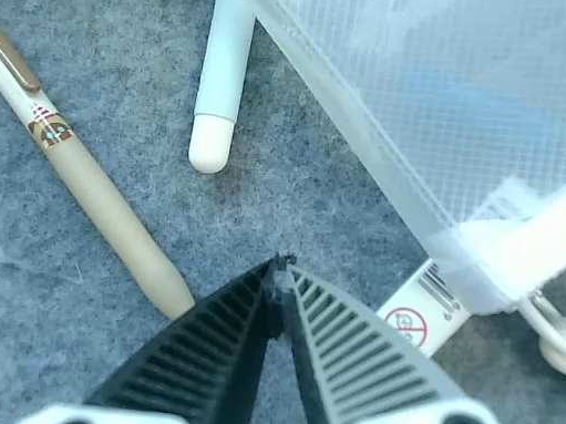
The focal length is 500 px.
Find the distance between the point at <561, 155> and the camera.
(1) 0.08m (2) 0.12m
2
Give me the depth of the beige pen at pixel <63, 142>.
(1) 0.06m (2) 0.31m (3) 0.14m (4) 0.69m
3
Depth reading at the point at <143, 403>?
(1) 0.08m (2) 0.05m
1
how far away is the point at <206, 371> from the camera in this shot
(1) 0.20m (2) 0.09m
2
